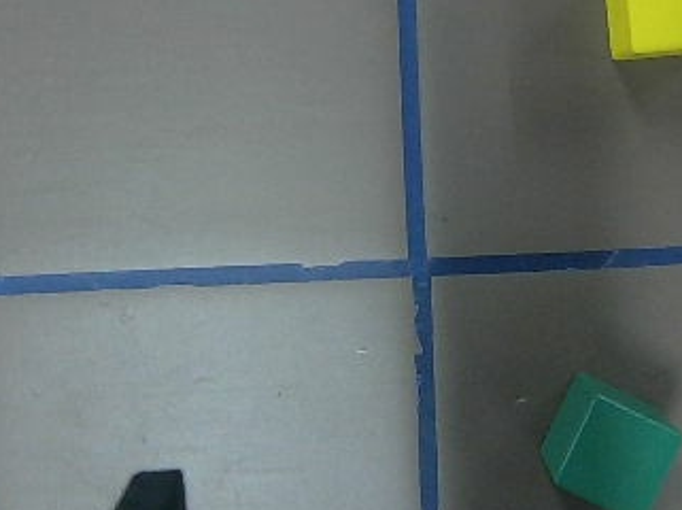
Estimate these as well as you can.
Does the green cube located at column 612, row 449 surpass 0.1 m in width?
No.
